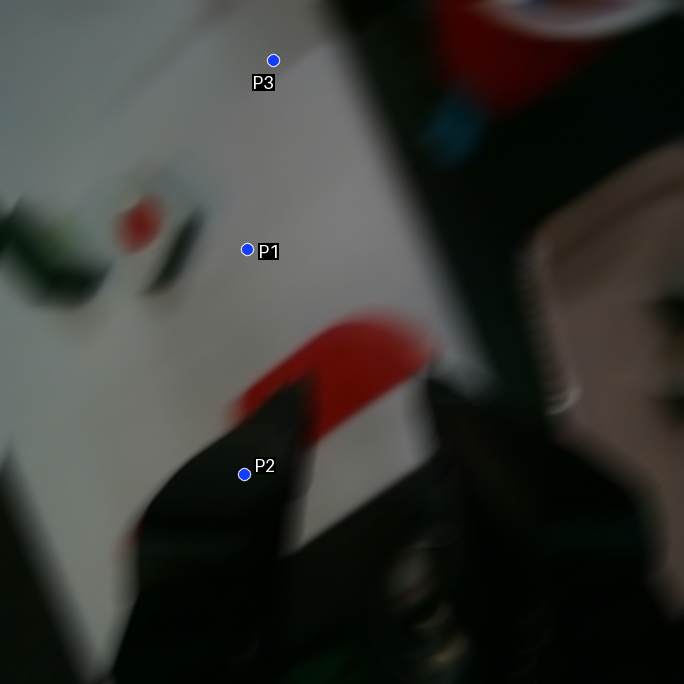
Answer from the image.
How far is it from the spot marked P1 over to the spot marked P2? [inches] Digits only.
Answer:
6.3
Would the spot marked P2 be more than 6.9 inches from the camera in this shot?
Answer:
No.
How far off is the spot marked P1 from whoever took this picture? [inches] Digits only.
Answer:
9.1
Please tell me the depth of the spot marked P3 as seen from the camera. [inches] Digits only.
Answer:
8.7
